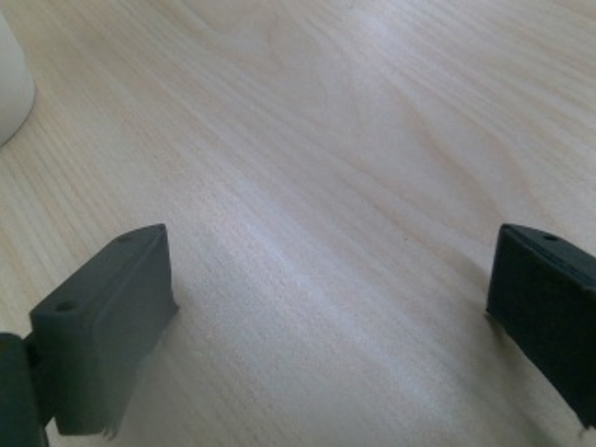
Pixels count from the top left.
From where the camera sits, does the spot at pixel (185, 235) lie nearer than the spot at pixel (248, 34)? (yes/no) Yes.
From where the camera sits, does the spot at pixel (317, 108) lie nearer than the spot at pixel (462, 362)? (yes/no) No.
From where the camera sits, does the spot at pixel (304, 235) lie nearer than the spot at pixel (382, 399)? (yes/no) No.
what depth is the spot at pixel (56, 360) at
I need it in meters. 0.059 meters.
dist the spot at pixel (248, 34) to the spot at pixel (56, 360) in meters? 0.133 meters.
